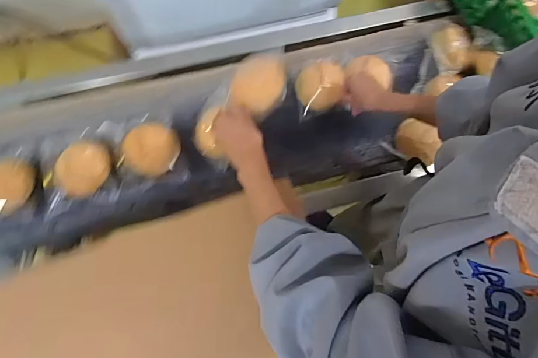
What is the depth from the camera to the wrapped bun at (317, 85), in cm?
70.3
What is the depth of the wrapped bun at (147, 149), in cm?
65.6
